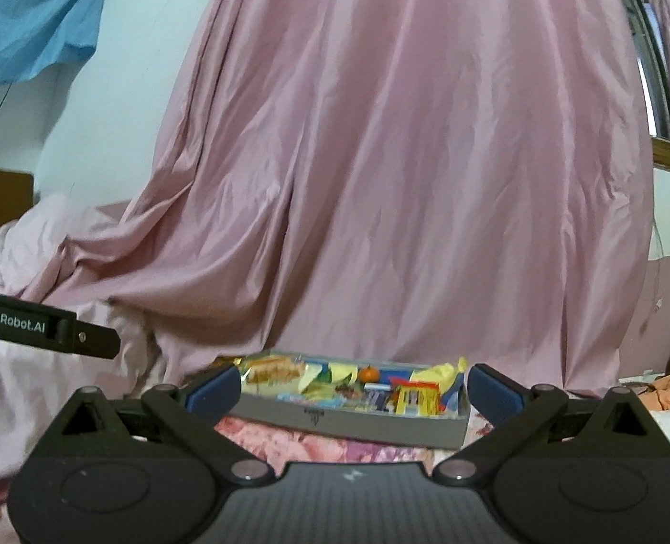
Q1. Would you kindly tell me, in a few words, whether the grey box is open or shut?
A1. Open at the top

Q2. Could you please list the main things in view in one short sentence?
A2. A black two-jawed gripper, a grey box of colourful packets, a floral cloth, a large pink drape, pale bedding and a piece of blue fabric are in view.

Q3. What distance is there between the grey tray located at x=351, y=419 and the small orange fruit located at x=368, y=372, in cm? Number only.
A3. 21.5

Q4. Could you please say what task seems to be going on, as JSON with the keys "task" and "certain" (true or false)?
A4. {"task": "gripper facing a box of colourful items, perhaps to pick up or move something", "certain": false}

